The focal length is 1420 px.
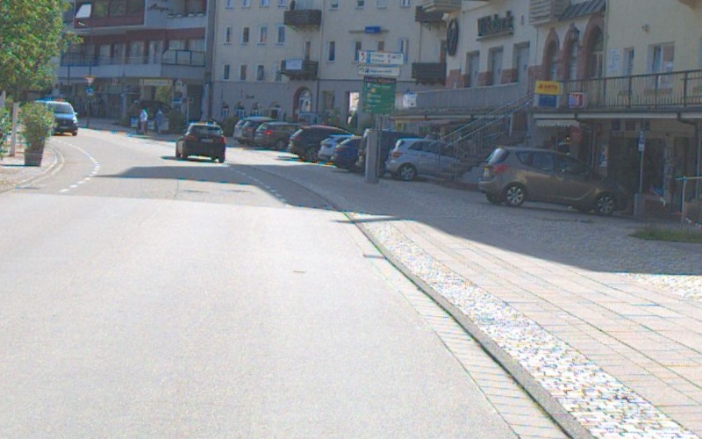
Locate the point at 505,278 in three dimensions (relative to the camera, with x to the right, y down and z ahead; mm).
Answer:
(1923, 699, 17738)

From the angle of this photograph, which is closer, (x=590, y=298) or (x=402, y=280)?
(x=590, y=298)

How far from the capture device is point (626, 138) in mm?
47279

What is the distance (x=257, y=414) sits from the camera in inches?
322

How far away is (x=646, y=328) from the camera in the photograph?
12610 millimetres

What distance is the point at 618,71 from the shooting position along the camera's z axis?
157 feet

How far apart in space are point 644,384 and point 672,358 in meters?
1.20

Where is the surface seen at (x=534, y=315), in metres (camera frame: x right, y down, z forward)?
(1.74, 0.87, 13.48)

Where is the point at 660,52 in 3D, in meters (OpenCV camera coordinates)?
(9.84, -5.07, 44.81)

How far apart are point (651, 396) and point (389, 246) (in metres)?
14.1

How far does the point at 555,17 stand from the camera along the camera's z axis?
5419 cm

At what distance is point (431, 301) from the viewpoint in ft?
48.3

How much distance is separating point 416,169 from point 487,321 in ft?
130

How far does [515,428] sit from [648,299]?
772cm

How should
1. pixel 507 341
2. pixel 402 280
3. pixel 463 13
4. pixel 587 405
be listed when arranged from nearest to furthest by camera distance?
pixel 587 405 → pixel 507 341 → pixel 402 280 → pixel 463 13

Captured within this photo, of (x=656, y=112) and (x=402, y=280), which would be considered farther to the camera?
(x=656, y=112)

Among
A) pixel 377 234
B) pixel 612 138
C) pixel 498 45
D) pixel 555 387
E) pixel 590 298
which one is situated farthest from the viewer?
pixel 498 45

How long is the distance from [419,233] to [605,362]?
1608 cm

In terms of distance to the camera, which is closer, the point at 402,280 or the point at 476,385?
the point at 476,385

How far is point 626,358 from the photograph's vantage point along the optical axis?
1072cm

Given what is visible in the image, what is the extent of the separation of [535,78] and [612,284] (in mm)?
41031

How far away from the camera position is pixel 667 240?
2610 cm

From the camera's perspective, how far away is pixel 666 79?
124 feet
